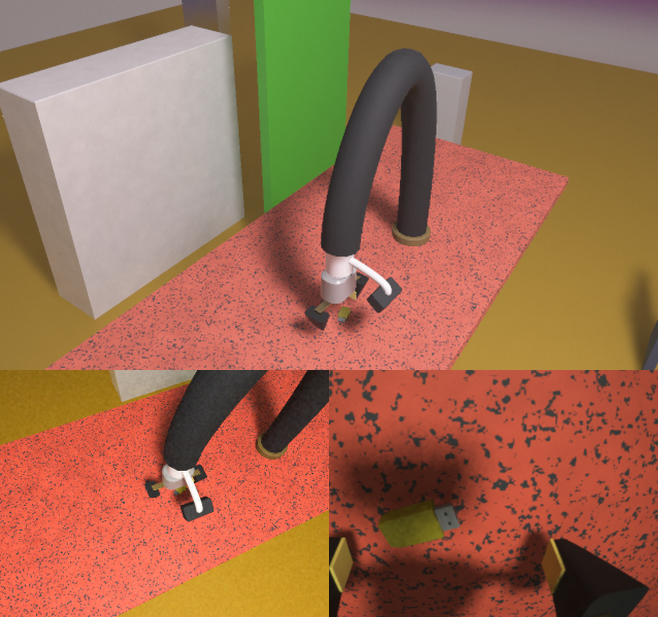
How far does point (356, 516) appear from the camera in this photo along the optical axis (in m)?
0.124

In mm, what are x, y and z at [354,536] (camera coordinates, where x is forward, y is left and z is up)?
(131, 78, -25)

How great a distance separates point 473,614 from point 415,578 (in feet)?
0.207

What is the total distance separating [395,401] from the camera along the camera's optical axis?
3.84 inches

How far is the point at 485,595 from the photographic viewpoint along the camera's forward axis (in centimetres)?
17.7

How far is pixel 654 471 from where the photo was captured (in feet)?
0.466

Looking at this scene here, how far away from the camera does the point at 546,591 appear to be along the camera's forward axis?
0.615 feet

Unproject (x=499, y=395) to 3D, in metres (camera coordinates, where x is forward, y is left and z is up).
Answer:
(0.104, -0.003, 0.041)

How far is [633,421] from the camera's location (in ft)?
0.398

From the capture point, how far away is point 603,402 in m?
0.113

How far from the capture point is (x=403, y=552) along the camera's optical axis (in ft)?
0.470

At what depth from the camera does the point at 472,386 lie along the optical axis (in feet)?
0.329

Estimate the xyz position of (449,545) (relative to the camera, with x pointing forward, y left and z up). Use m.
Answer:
(0.145, 0.025, -0.029)

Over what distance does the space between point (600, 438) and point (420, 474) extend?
3.55 inches
